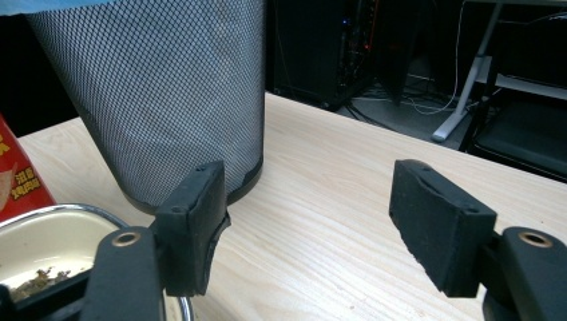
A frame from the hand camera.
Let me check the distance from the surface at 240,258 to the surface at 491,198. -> 309 mm
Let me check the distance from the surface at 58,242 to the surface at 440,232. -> 191 mm
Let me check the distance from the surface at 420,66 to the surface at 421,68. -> 23 mm
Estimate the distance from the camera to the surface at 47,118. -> 1125 mm
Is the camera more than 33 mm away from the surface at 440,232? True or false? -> true
